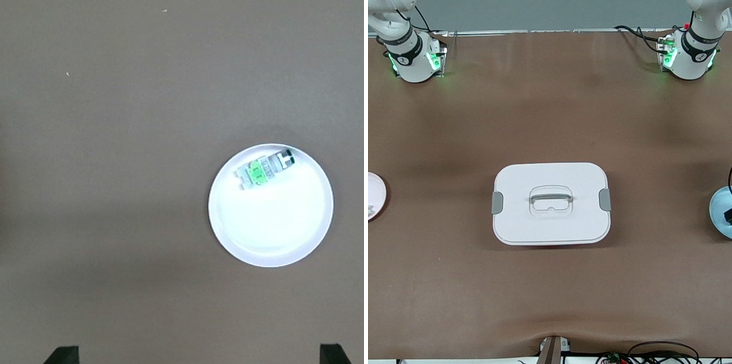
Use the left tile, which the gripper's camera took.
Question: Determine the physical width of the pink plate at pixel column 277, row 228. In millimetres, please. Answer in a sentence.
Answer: The width across the pink plate at pixel column 277, row 228 works out to 185 mm.

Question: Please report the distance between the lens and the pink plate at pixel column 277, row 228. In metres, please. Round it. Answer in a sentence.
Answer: In this image, the depth of the pink plate at pixel column 277, row 228 is roughly 0.62 m.

